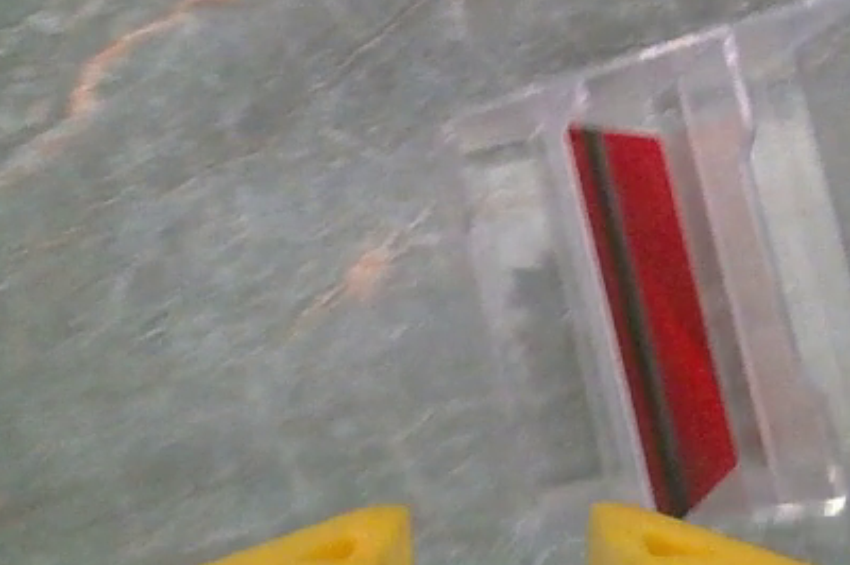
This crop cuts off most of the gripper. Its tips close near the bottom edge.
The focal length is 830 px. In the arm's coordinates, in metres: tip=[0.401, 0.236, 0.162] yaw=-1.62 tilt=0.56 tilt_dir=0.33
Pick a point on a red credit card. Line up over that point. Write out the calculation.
Red credit card: at (657, 311)
Spot straight below the gripper: (614, 386)
Error right in the image: about 0.014 m
Error up in the image: about 0.023 m
Image right, in the arm's axes = (cos(yaw), sin(yaw)) = (cos(-1.62), sin(-1.62)) = (-0.049, -0.999)
Image up, in the arm's axes = (-sin(yaw), cos(yaw)) = (0.999, -0.049)
Move = error right * image right + error up * image up = 0.014 * (-0.049, -0.999) + 0.023 * (0.999, -0.049) = (0.022, -0.015) m
New position = tip + move = (0.401, 0.236) + (0.022, -0.015) = (0.423, 0.221) m
Distance to move = sqrt(0.022^2 + (-0.015)^2) = 0.027 m
Already lined up (within 0.02 m)? 0.027 >= 0.02, so no
